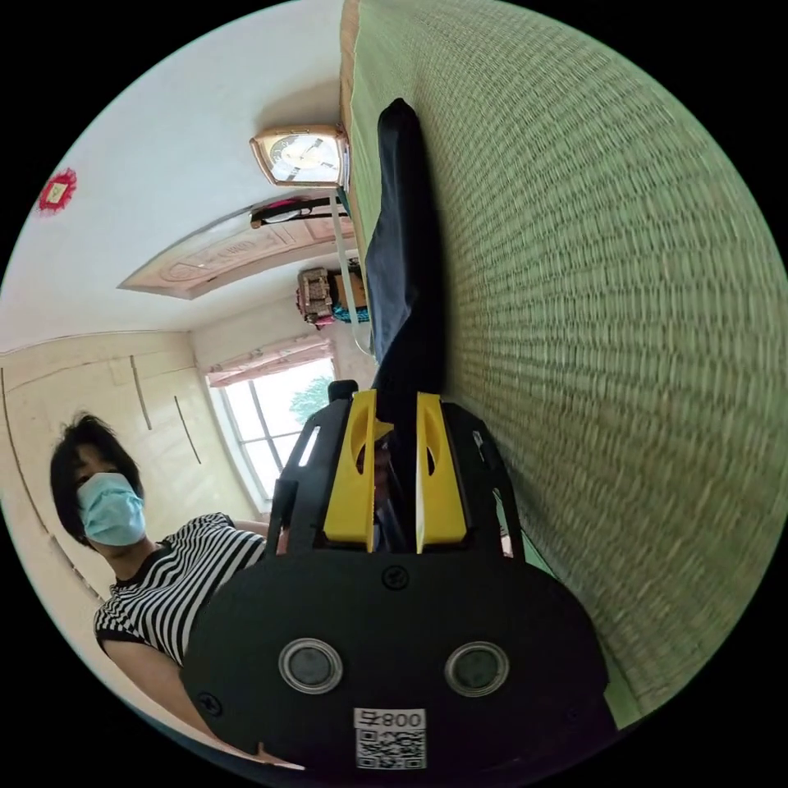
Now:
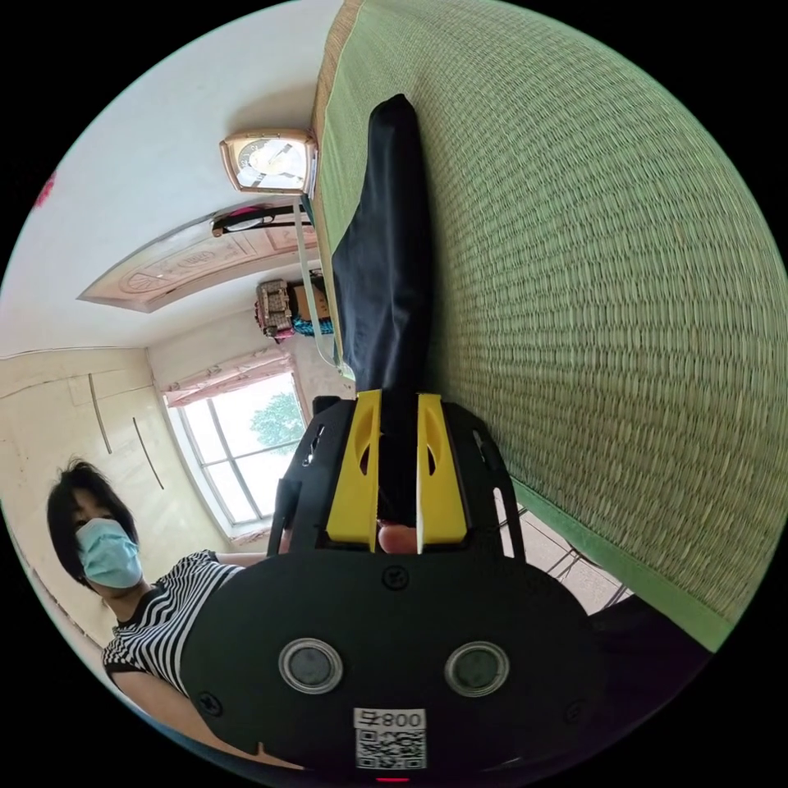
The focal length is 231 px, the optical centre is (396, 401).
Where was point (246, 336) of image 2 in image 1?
[288, 322]
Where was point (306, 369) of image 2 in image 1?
[345, 355]
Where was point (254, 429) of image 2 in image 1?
[293, 410]
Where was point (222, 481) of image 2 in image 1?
[259, 458]
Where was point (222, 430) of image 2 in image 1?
[261, 410]
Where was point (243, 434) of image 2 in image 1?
[282, 415]
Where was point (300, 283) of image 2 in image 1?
[339, 272]
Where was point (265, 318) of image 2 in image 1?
[306, 306]
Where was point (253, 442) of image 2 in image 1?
[291, 423]
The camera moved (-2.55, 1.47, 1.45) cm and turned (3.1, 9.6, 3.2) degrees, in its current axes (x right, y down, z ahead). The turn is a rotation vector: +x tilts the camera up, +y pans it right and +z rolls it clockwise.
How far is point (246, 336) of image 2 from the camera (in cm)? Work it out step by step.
Match in image 1: (288, 322)
Lens distortion: too large to triangulate
Depth: about 259.6 cm
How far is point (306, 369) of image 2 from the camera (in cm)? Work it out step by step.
Match in image 1: (345, 355)
Lens distortion: small
Corrected for the turn = (345, 355) rotated by (-3.1, -9.6, -3.2) degrees = (301, 370)
Shift in x = 301 - 306 = -5 px, too small to triangulate
Depth: about 296.5 cm
